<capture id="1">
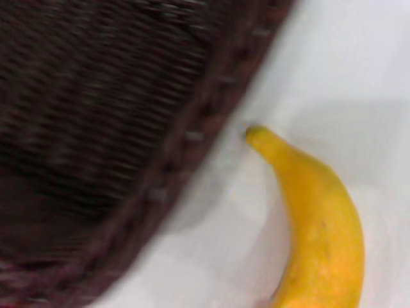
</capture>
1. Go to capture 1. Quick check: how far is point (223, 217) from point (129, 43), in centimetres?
11.8 cm or so.
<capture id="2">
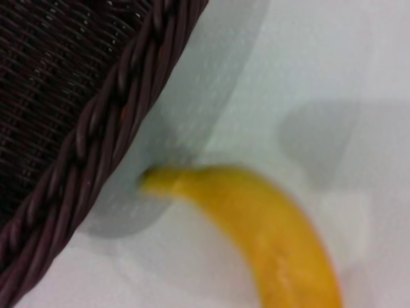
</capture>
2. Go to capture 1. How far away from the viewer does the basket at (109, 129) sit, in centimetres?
Approximately 22.3 cm.
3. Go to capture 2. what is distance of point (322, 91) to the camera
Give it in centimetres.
Roughly 22.4 cm.
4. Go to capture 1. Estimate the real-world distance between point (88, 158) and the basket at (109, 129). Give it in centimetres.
Around 2.0 cm.
